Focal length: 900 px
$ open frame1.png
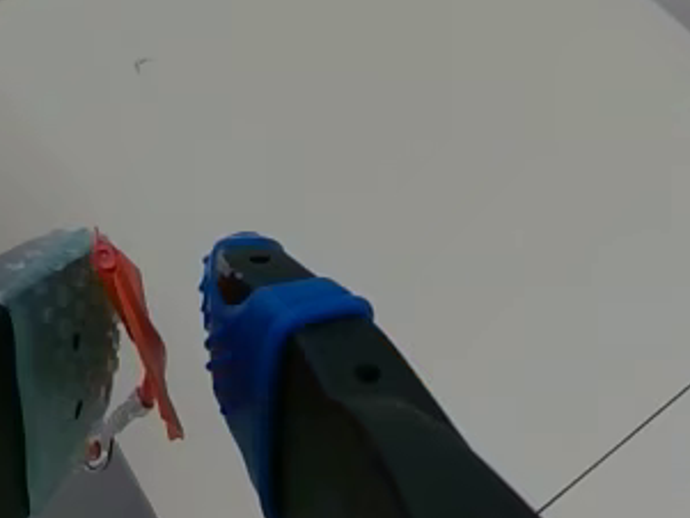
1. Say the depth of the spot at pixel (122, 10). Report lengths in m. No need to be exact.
0.33 meters.
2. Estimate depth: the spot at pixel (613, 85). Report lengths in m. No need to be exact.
0.36 meters.
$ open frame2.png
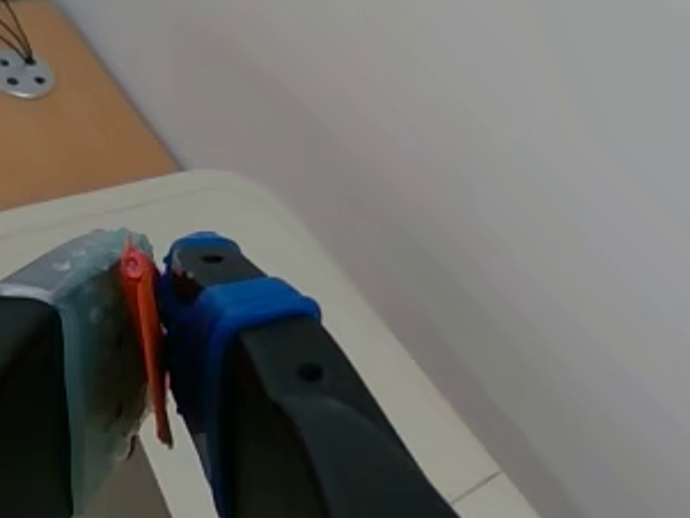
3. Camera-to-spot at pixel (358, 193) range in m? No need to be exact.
0.77 meters.
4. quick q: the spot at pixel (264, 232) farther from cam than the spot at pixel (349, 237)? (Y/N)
N.
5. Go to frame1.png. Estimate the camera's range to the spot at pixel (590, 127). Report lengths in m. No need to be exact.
0.35 meters.
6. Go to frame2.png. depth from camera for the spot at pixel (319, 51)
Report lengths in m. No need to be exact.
0.76 meters.
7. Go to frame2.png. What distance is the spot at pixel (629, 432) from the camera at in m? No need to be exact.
0.65 meters.
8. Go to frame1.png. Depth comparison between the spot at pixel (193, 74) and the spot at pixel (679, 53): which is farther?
The spot at pixel (679, 53).
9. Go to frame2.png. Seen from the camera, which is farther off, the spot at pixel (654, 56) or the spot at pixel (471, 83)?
The spot at pixel (471, 83).
